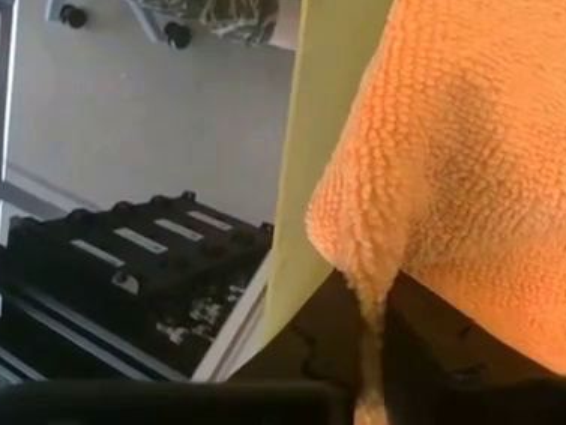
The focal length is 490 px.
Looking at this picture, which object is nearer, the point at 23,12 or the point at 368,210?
the point at 368,210

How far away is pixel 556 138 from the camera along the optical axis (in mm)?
106

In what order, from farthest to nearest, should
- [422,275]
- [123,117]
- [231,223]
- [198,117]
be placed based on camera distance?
[123,117]
[198,117]
[231,223]
[422,275]

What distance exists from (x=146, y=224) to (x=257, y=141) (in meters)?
0.78

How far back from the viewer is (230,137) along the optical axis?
118.8 cm

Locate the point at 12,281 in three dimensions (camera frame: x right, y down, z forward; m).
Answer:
(-0.169, 0.043, 0.318)

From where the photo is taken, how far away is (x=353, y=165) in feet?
0.31

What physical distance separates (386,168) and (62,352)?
0.928 feet

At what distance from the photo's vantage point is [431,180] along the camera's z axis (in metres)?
0.10

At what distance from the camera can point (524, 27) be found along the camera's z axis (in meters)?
0.10

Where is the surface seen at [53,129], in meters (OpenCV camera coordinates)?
(-0.673, -0.244, 1.472)

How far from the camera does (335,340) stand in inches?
2.76

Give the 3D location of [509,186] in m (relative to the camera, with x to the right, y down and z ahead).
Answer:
(0.051, -0.006, 0.107)

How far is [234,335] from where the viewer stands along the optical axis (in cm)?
19.5

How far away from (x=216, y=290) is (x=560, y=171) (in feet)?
0.95

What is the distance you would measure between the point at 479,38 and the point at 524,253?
0.167 ft

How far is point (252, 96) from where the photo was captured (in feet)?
3.74

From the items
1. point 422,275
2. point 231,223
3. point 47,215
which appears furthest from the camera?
point 47,215

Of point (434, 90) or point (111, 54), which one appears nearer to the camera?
point (434, 90)

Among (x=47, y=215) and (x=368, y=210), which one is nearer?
(x=368, y=210)

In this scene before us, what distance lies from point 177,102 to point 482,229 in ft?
3.94

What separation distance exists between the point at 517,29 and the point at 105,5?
1.37 meters

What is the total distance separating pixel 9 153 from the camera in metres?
1.59
